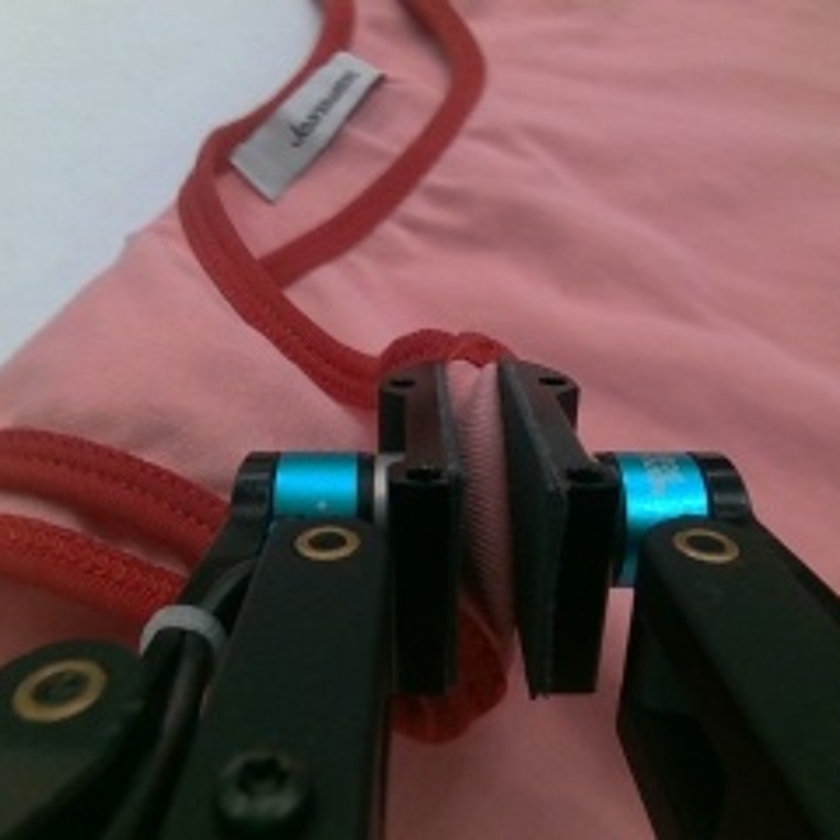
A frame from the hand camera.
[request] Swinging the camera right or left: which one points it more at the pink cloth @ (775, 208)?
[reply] Right
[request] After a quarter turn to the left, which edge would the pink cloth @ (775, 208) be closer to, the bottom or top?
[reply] Top
